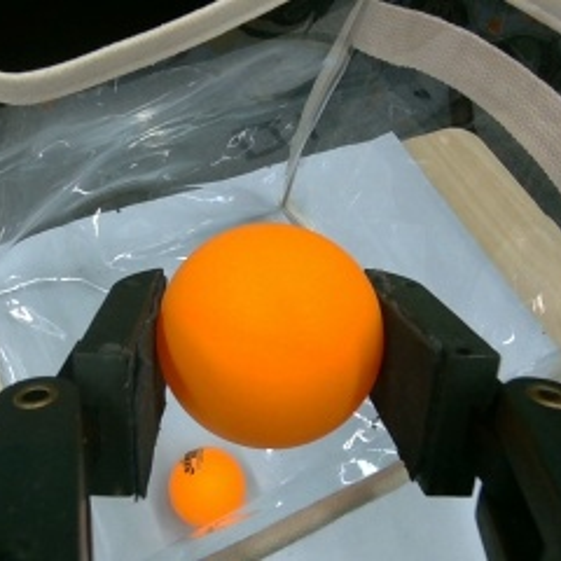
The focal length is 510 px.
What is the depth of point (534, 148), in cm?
22.8
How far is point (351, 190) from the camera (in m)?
0.402
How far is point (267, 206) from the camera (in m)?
0.383
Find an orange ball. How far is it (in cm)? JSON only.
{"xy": [206, 487], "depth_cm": 25.3}
